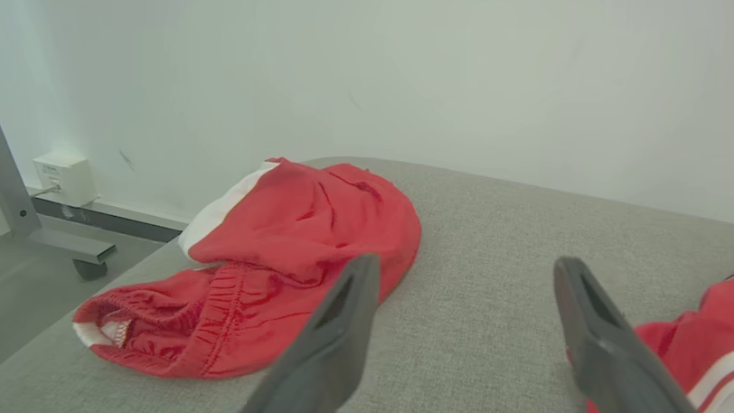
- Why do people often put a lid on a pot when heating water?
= A lid keeps the heat in, so the water boils sooner.
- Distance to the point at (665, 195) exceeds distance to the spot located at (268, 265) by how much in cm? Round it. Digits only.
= 31
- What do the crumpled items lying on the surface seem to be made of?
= They seem to be made of soft fabric.
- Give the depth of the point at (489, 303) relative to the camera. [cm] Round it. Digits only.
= 28
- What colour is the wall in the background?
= Pale white
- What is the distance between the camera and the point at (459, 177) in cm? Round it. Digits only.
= 49
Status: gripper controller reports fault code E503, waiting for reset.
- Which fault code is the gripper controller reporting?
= The gripper controller is reporting fault code E503.
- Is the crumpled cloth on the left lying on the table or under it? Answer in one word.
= On
